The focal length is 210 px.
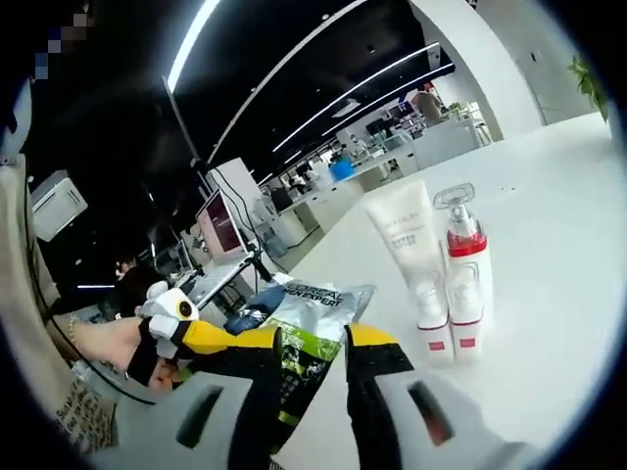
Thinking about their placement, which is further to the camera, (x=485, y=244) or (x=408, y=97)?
(x=408, y=97)

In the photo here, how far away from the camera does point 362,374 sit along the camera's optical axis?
0.218 ft

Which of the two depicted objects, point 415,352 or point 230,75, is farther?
point 230,75

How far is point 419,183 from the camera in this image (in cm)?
14.8

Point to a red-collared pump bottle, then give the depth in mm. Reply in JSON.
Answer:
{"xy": [463, 270], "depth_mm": 120}

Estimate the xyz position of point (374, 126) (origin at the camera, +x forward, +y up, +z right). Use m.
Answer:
(4.515, 2.700, 1.571)

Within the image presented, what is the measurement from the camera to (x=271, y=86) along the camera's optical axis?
270.2cm

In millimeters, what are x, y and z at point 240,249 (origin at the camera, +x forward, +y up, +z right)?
(641, -49, -232)

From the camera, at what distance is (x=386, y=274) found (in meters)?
0.38

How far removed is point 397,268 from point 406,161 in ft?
6.74

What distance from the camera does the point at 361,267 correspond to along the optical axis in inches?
18.35

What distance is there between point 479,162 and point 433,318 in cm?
76.5

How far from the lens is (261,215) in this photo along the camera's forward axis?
401.0 cm

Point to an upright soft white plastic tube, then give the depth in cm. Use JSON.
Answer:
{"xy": [411, 258], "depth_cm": 17.2}

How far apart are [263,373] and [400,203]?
0.15 meters

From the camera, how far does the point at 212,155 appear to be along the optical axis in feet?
12.55

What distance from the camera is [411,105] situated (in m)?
3.51

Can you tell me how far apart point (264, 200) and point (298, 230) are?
887 millimetres

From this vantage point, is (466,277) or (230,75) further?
(230,75)
